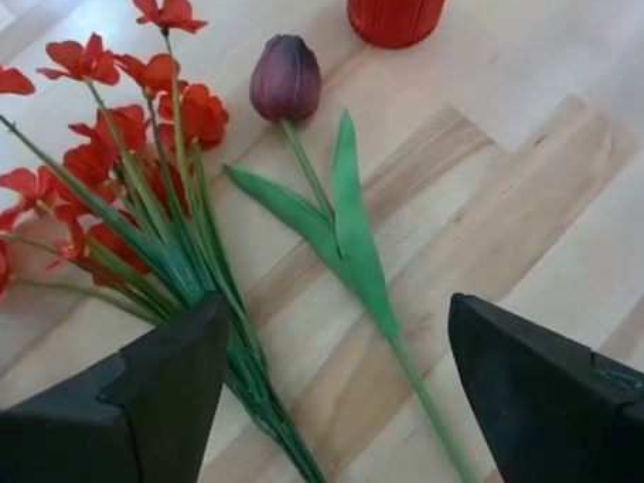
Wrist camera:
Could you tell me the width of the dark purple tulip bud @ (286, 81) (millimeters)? 33 mm
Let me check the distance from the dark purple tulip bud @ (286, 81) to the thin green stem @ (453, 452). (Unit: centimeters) 18.4 cm
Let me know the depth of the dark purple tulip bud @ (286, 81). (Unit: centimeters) 21.9 cm
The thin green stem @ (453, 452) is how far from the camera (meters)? 0.198 m
